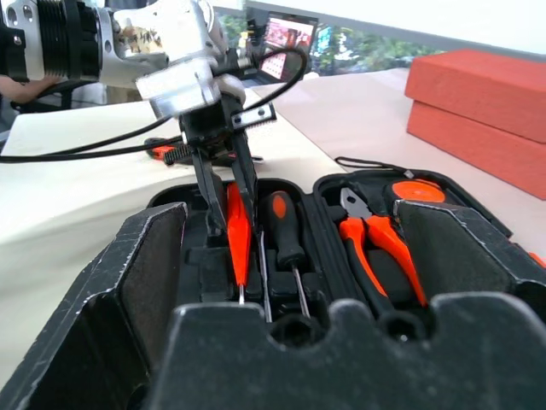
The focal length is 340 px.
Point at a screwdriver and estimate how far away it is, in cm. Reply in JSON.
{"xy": [281, 211], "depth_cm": 28.9}
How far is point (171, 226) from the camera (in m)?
0.09
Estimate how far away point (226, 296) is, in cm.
22.8
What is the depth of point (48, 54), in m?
0.23
